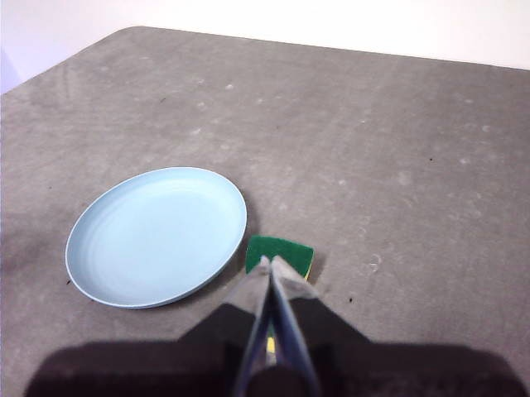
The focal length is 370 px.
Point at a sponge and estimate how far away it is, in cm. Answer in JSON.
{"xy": [296, 254], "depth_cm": 36.3}
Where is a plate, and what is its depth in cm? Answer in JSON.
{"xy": [159, 235], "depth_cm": 43.2}
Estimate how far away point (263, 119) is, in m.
0.59
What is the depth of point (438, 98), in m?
0.58
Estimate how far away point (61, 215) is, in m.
0.48
